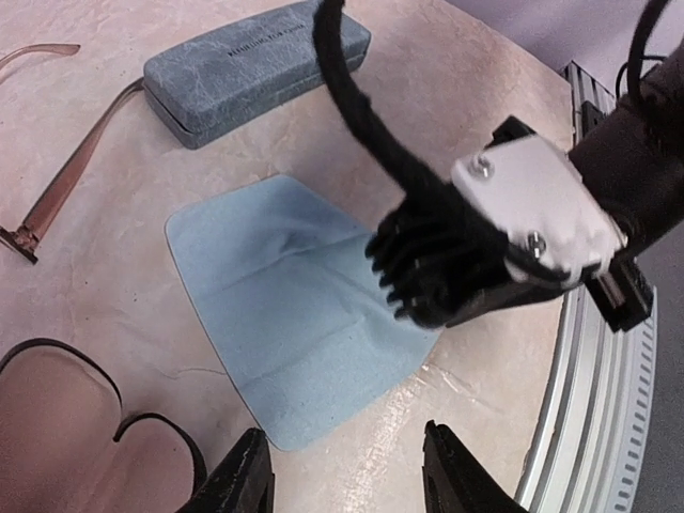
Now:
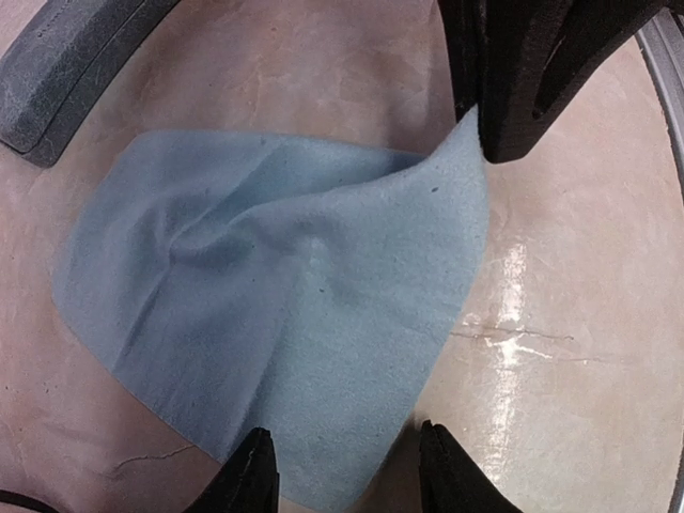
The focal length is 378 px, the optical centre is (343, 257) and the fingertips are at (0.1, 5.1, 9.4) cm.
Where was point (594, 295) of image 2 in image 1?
[488, 369]
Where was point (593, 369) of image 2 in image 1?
[477, 406]
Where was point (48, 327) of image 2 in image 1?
[156, 258]
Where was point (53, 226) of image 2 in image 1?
[184, 192]
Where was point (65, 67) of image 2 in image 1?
[247, 97]
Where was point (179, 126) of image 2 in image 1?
[304, 183]
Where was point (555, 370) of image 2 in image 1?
[457, 398]
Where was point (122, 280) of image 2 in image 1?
[231, 256]
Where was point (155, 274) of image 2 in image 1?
[255, 264]
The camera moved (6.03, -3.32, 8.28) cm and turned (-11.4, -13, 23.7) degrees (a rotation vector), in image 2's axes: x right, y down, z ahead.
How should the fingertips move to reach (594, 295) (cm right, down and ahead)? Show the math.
In image 1: (488, 369)
Lens distortion: noticeable, but triangulation still works here
With the camera's turn undone = (488, 369) rotated by (11.4, 13, -23.7) degrees = (613, 209)
Shift in y = 209 - 295 = -86 px
Pixels from centre = 209 - 257 = -48 px
Depth = (focal length · move down - pixels from centre · move ahead) / shift = (378 · (-3.32) - (-48) · 8.28) / (-86) = (-1254.96 - (-397.44)) / (-86) = -857.52 / (-86) = 10.0 cm
Right of the camera ≈ 7.9 cm
Down from the camera ≈ 1.2 cm
From the fingertips = (right, down, depth) - fingertips = (7.9, 1.2, 10.0) - (0.1, 5.1, 9.4) = (7.8, -3.9, 0.6) cm
Would closing now pinch that exact spot? no
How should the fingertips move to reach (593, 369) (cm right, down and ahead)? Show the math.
In image 1: (477, 406)
Lens distortion: noticeable, but triangulation still works here
With the camera's turn undone = (477, 406) rotated by (11.4, 13, -23.7) degrees = (613, 251)
Shift in y = 251 - 369 = -118 px
Pixels from centre = 251 - 257 = -6 px
Depth = (focal length · move down - pixels from centre · move ahead) / shift = (378 · (-3.32) - (-6) · 8.28) / (-118) = (-1254.96 - (-49.68)) / (-118) = -1205.28 / (-118) = 10.2 cm
Right of the camera ≈ 8.3 cm
Down from the camera ≈ 3.7 cm
From the fingertips = (right, down, depth) - fingertips = (8.3, 3.7, 10.2) - (0.1, 5.1, 9.4) = (8.2, -1.4, 0.8) cm
Would closing now pinch that exact spot? no
